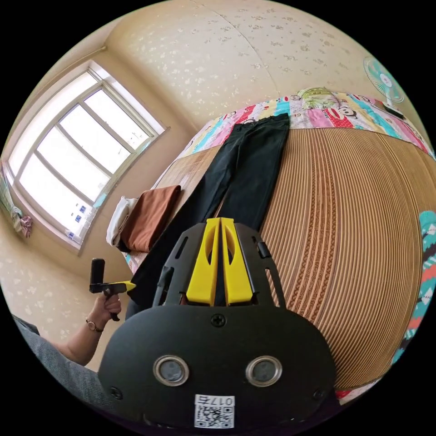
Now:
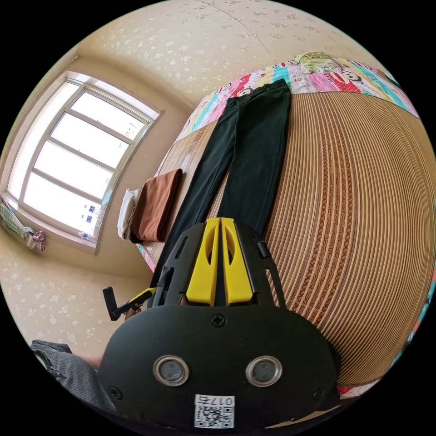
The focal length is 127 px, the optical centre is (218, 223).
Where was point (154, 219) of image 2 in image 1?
[147, 229]
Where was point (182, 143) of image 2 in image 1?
[183, 162]
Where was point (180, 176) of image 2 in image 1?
[178, 193]
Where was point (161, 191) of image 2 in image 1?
[158, 204]
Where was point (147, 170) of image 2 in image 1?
[144, 183]
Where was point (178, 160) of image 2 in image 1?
[177, 177]
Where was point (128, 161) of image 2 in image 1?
[127, 169]
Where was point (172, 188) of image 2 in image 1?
[169, 203]
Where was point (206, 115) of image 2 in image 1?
[209, 139]
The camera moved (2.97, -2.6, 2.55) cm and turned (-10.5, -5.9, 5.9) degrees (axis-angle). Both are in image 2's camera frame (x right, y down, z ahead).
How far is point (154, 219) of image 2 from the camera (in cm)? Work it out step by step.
Same point in image 1: (147, 229)
Lens distortion: too large to triangulate
Depth ≈ 67.5 cm
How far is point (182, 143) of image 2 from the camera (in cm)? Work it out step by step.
Same point in image 1: (183, 162)
Lens distortion: too large to triangulate
Depth ≈ 98.7 cm
